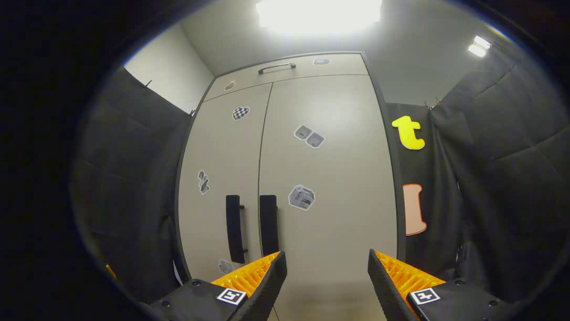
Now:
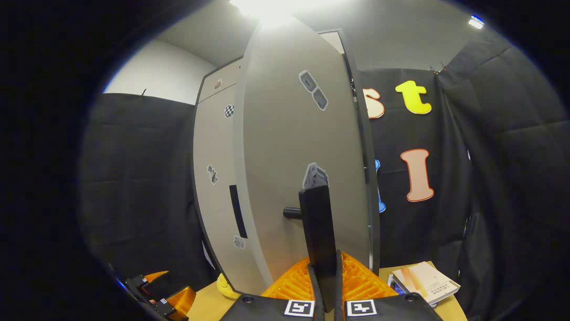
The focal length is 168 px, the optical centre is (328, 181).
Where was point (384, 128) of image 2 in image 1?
hidden
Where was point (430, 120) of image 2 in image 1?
[422, 155]
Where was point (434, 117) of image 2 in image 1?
[426, 153]
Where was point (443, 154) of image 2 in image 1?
[435, 189]
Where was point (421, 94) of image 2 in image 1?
[415, 130]
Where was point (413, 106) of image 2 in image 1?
[408, 141]
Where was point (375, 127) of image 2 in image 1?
hidden
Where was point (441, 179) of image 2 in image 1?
[433, 214]
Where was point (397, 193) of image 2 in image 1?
hidden
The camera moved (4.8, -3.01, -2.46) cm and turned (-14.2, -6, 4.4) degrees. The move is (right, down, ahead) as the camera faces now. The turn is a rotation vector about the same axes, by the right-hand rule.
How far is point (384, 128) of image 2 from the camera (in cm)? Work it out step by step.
Match in image 1: hidden, so can't triangulate
Depth by eye ≈ 81.4 cm
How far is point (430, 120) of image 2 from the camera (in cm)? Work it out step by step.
Match in image 1: (422, 155)
Lens distortion: too large to triangulate
Depth by eye ≈ 75.8 cm
